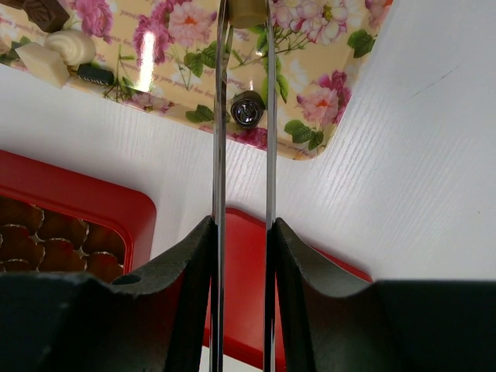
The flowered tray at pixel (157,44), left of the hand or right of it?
To grasp the flowered tray at pixel (157,44), the jaws have to slide left.
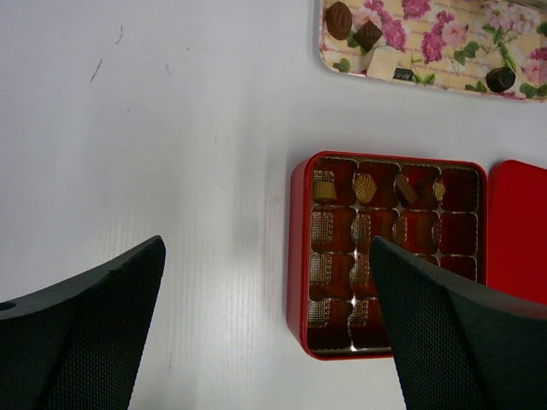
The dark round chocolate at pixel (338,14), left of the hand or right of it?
To grasp the dark round chocolate at pixel (338,14), the jaws have to slide right.
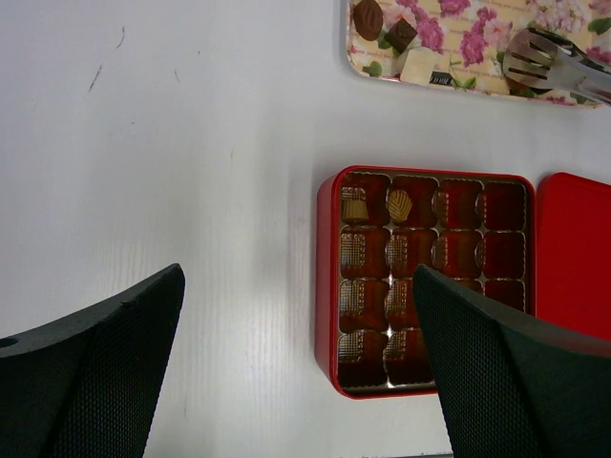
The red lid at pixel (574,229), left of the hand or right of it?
To grasp the red lid at pixel (574,229), the jaws have to slide right.
